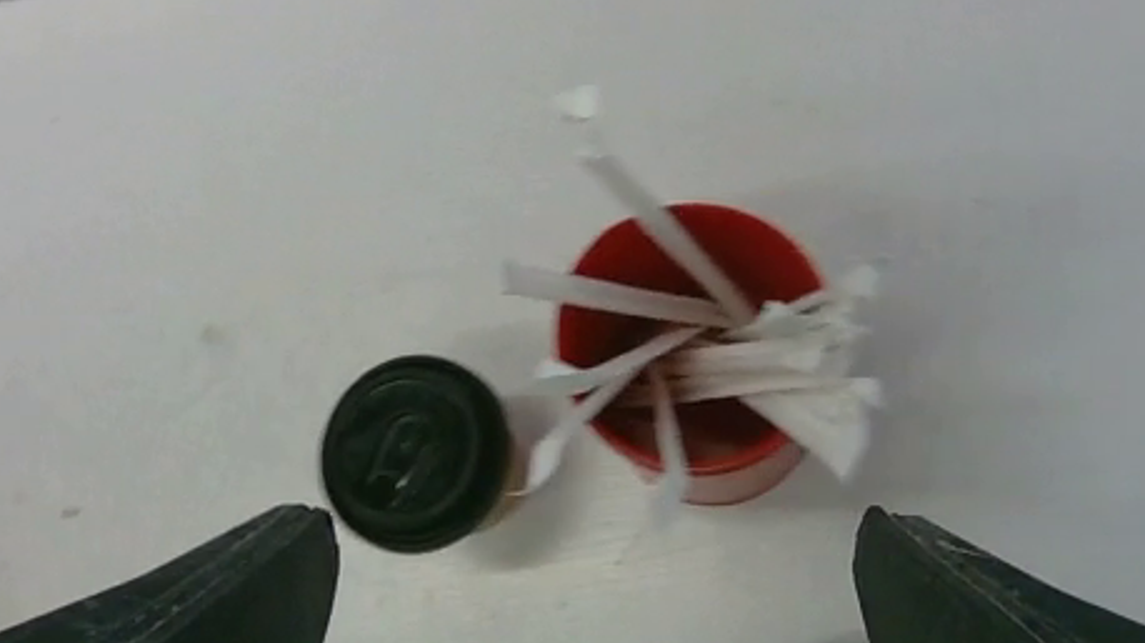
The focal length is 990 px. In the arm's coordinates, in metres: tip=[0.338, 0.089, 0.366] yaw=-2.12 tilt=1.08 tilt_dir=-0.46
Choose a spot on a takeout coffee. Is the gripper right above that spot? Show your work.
Takeout coffee: pixel (418, 454)
Where the gripper would land: (700, 530)
Offset right in the picture ≈ -0.117 m
Offset up in the picture ≈ 0.032 m
Picture right, in the arm's axes = (cos(yaw), sin(yaw)) = (cos(-2.12), sin(-2.12)) = (-0.522, -0.853)
Picture up, in the arm's axes = (-sin(yaw), cos(yaw)) = (0.853, -0.522)
Move = offset right · picture right + offset up · picture up = -0.117 · (-0.522, -0.853) + 0.032 · (0.853, -0.522) = (0.088, 0.083) m
Target = tip + move = (0.338, 0.089) + (0.088, 0.083) = (0.426, 0.172) m
Length of the move = √(0.088² + 0.083²) = 0.121 m
Lined up (within 0.02 m)? 0.121 ≥ 0.02, so no
